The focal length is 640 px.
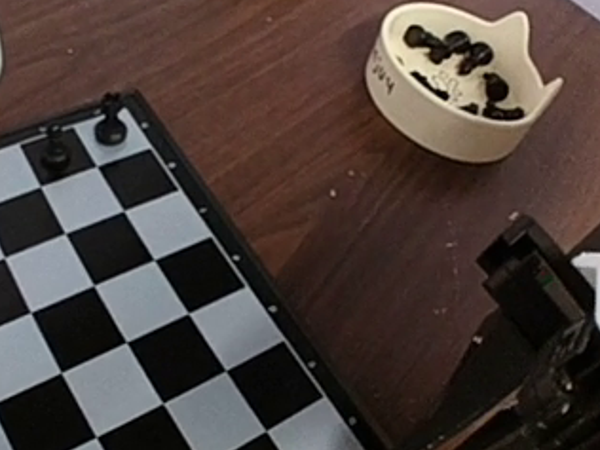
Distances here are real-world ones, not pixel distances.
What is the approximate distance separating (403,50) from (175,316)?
28.2 cm

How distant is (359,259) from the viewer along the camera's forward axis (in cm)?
34.7

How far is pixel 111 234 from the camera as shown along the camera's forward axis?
29.5 cm

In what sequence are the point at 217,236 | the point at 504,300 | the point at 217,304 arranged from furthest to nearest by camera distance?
1. the point at 217,236
2. the point at 217,304
3. the point at 504,300

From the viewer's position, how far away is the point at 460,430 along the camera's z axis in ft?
0.707

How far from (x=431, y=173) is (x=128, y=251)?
0.204 m

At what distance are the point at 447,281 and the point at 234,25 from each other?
0.234 metres

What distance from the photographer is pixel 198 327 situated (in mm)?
279

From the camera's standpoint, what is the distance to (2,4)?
15.57 inches

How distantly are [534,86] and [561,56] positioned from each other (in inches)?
5.83

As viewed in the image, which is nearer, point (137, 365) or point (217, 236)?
point (137, 365)

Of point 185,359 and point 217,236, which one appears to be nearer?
point 185,359

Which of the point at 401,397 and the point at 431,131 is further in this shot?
the point at 431,131

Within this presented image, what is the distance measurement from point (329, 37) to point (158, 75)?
0.140 metres

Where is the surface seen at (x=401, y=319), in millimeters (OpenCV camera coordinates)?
(54, 50, 332)

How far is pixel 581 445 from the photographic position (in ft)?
0.430

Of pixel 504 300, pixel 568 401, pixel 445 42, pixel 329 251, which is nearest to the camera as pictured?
pixel 568 401

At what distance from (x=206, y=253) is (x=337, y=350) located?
80 millimetres

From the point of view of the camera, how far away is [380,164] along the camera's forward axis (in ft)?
1.299

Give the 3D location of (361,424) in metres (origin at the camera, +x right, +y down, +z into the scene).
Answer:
(0.028, 0.088, 0.273)

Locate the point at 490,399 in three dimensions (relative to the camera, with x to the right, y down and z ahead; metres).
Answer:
(0.066, 0.060, 0.208)

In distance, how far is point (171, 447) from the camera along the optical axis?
24.4 centimetres

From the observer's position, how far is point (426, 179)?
39.8cm
